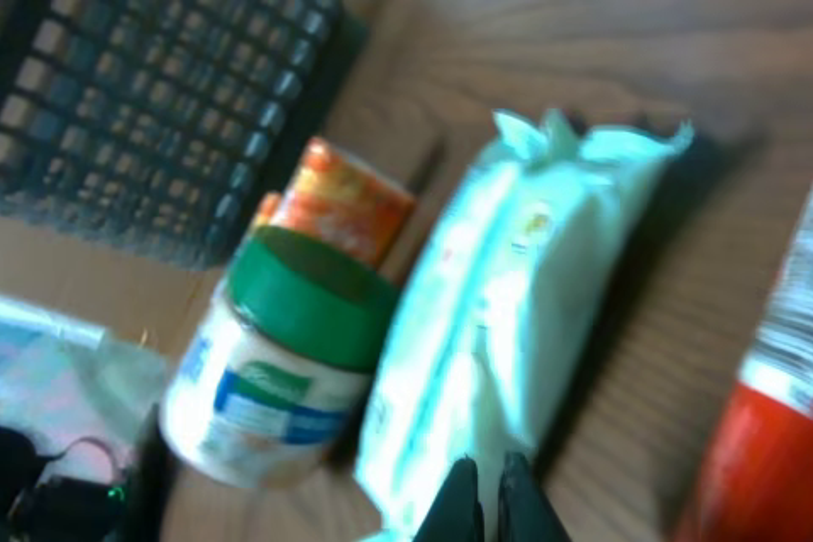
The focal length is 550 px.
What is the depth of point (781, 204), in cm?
10.7
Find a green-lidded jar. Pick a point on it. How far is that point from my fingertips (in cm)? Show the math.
Where the fingertips would meet: pixel (478, 504), depth ≈ 9.5 cm
Green-lidded jar: pixel (271, 383), depth ≈ 18.6 cm
Forward = object depth - fingertip depth = 18.6 - 9.5 = 9.1 cm
Right of the fingertips ≈ -7.0 cm
Down from the fingertips ≈ -0.7 cm
Distance = √(forward² + right² + down²) = √(9.1² + (-7.0)² + (-0.7)²) = 11.5 cm
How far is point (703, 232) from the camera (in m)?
0.119
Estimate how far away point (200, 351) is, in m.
0.195
